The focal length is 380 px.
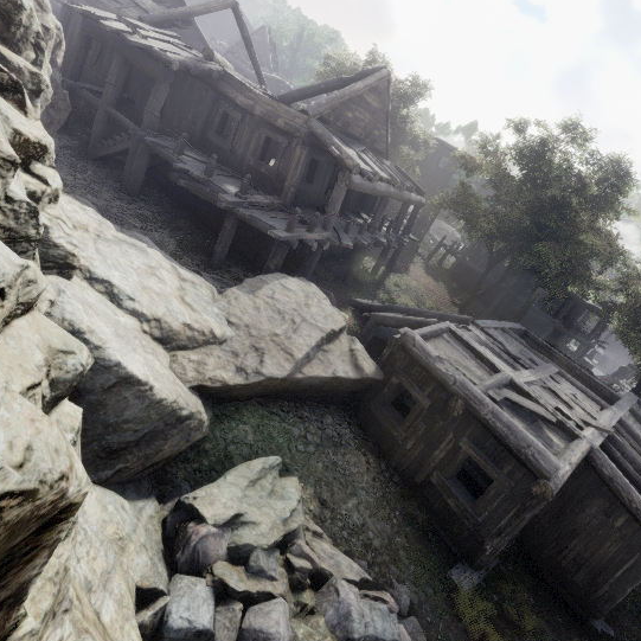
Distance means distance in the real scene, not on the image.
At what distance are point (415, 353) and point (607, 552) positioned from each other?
241 inches

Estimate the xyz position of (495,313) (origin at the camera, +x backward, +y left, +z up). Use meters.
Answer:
(-31.17, -14.90, 0.64)

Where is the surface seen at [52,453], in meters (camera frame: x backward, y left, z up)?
(-1.65, 1.09, -0.54)

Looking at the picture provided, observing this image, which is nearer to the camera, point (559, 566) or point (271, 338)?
point (271, 338)

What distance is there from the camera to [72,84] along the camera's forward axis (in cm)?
1467

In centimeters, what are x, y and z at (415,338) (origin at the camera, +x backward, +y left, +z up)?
(-960, -246, -44)

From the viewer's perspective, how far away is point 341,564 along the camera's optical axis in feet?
21.4

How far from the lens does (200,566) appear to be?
5156 mm

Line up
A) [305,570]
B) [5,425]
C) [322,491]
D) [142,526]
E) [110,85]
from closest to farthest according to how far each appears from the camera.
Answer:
1. [5,425]
2. [142,526]
3. [305,570]
4. [322,491]
5. [110,85]

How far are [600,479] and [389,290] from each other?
14024mm

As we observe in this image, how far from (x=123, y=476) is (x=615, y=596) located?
34.4 feet

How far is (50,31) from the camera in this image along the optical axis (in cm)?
994

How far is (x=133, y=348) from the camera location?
5.89 metres

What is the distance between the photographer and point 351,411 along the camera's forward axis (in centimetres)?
1080

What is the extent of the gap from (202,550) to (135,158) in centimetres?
1361

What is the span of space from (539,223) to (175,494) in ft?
71.9

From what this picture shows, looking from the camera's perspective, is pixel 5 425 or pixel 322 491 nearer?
pixel 5 425

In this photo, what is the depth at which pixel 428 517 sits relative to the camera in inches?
349

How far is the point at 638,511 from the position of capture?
8.00 meters

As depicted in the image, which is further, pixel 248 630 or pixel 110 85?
pixel 110 85

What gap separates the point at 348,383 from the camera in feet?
31.6

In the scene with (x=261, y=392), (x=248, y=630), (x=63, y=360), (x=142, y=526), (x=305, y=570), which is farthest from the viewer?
(x=261, y=392)

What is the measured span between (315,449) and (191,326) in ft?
13.4
